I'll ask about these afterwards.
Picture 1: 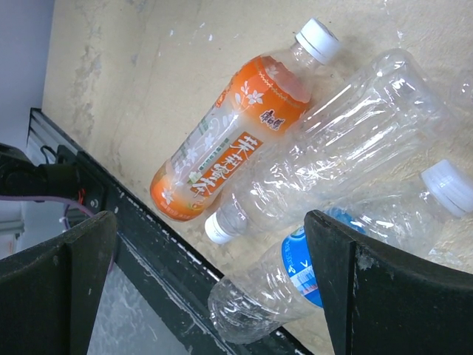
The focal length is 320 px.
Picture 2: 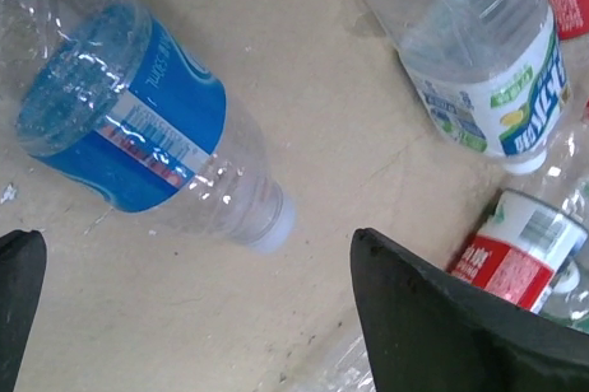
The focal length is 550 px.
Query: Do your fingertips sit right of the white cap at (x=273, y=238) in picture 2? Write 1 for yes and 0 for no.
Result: 0
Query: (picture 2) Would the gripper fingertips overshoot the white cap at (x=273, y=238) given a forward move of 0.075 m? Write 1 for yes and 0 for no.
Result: 1
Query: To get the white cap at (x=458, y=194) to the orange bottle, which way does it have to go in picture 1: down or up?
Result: up
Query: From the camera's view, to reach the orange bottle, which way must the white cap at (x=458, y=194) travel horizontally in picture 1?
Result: left
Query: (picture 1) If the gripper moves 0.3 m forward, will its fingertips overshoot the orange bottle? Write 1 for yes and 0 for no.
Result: 1
